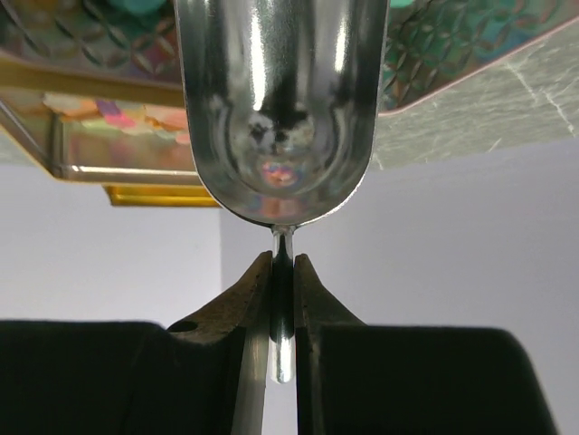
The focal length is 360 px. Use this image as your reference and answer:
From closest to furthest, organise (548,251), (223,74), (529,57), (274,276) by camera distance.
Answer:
(223,74)
(274,276)
(529,57)
(548,251)

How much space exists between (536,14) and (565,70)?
91 millimetres

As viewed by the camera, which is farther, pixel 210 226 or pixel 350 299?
pixel 210 226

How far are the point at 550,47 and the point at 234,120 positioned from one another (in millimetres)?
227

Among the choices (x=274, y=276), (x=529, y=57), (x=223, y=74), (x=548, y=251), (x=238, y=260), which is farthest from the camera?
(x=238, y=260)

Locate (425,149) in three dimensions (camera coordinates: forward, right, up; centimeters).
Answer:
(45.0, 16.4, 8.3)

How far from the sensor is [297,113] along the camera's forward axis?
0.325ft

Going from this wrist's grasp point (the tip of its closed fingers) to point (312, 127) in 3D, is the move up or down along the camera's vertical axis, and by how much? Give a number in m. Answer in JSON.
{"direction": "up", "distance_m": 0.043}

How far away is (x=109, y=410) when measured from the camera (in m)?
0.030

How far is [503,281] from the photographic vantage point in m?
0.473

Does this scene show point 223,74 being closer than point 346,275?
Yes

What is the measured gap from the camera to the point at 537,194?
45.8 centimetres

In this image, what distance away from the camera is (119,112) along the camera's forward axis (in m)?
0.259

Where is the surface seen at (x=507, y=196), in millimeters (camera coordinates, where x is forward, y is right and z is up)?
(478, 286, 26)

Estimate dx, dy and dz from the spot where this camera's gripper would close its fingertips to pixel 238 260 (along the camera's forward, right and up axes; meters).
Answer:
(0.582, -0.114, -0.074)

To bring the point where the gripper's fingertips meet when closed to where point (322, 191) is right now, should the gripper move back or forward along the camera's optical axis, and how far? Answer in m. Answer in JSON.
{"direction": "back", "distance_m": 0.041}

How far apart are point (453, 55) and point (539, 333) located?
0.396 meters

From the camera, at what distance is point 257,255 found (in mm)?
704

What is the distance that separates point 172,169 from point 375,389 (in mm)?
319

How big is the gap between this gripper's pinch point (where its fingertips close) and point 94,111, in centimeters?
20.3

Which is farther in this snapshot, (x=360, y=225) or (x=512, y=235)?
(x=360, y=225)

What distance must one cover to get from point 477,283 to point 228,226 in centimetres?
47.9

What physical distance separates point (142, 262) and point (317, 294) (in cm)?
58.4

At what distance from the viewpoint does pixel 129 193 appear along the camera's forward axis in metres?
0.455

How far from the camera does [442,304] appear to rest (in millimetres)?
514

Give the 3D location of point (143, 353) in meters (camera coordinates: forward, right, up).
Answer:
(0.033, -0.014, -0.013)

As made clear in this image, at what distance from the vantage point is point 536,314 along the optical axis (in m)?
0.447
